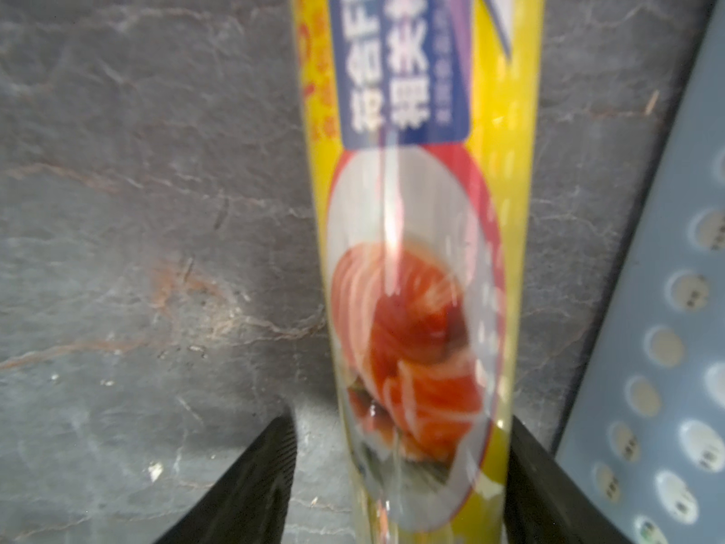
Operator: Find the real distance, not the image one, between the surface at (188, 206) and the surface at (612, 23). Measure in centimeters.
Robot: ~11.2 cm
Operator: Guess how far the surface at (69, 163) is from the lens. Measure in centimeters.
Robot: ~7.3 cm
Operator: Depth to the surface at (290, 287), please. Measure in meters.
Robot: ~0.085 m
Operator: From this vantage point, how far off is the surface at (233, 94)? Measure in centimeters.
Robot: ~7.1 cm
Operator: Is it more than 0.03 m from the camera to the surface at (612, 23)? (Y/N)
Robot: Y
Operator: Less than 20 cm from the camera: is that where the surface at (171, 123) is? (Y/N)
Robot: Y
